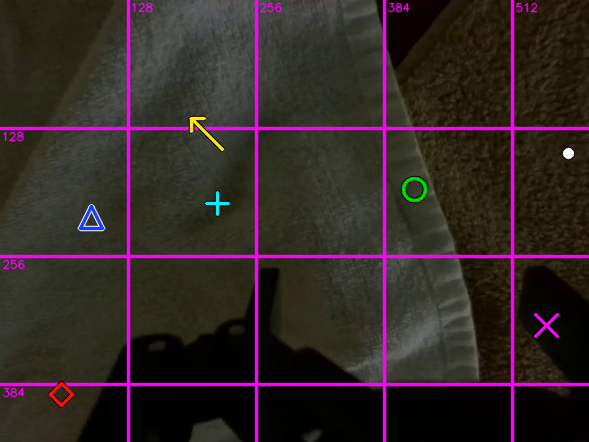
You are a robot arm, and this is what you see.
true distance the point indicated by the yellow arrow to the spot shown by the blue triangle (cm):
7.6
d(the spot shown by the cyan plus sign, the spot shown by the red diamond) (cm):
16.3
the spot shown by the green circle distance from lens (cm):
20.7
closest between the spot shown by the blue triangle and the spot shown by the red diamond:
spot shown by the blue triangle
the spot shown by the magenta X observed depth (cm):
14.0
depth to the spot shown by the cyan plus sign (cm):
22.0
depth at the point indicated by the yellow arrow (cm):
20.7
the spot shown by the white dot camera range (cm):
20.4
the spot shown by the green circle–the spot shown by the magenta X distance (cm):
8.6
